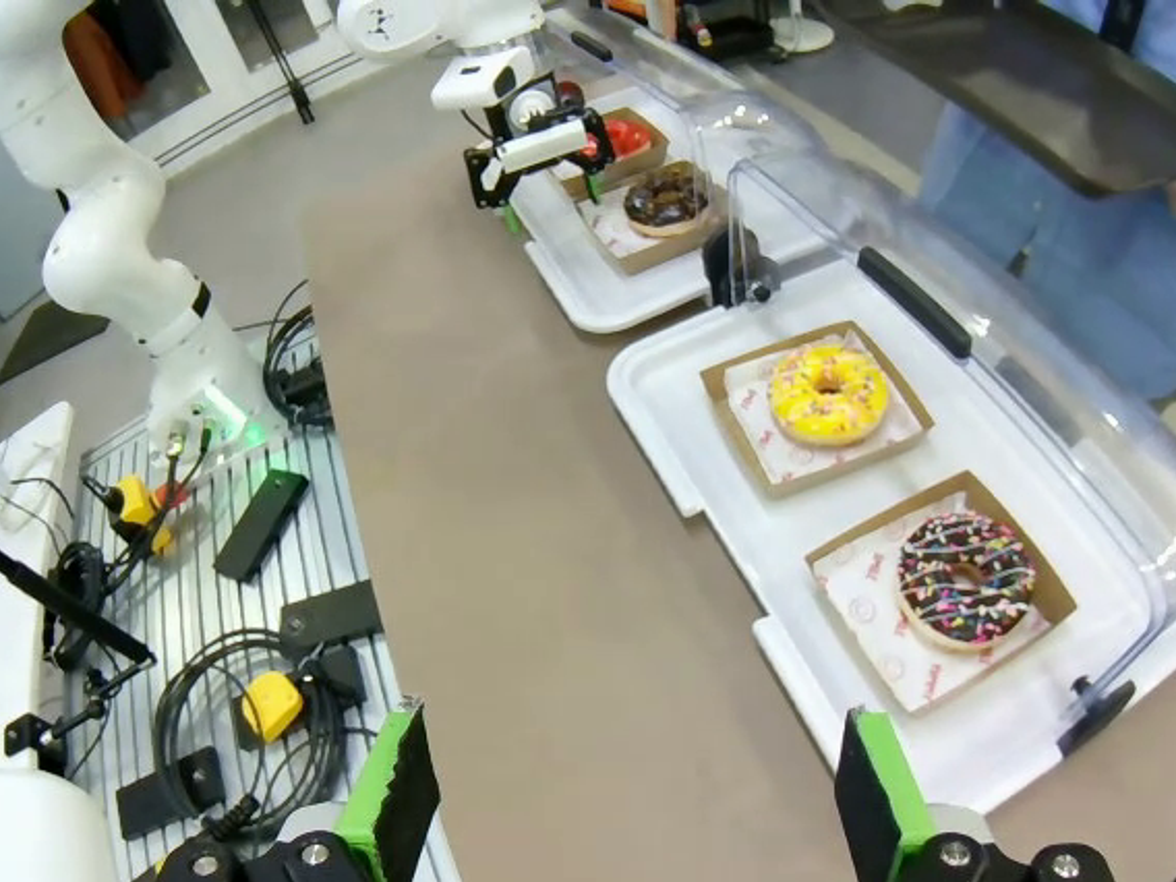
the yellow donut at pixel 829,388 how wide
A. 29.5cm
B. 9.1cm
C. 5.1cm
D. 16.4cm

B

